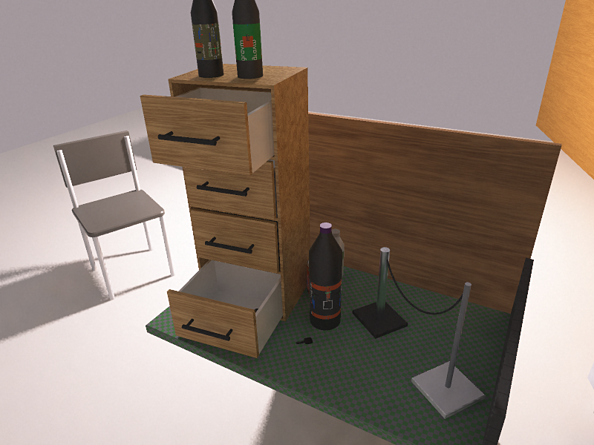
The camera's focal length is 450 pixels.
Q: Estimate the true distance between the bottle at (325, 279) and pixel (449, 403).
[1] 0.1 metres
[2] 0.2 metres
[3] 0.4 metres
[4] 0.8 metres
A: 3
Q: I need the actual distance from pixel (423, 377) to pixel (417, 143), not the on-screen one.
[1] 5.9 metres
[2] 1.5 metres
[3] 3.0 metres
[4] 0.7 metres
A: 4
Q: camera to pixel (191, 268) distance pls
[1] 6.3 metres
[2] 2.9 metres
A: 2
Q: Quick one: depth of the bottle at (325, 279)?
[1] 1.2 metres
[2] 3.5 metres
[3] 1.7 metres
[4] 2.4 metres
A: 1
Q: So how far away from us is pixel (423, 377) in this picture?
[1] 0.3 metres
[2] 0.6 metres
[3] 0.2 metres
[4] 1.1 metres
A: 4
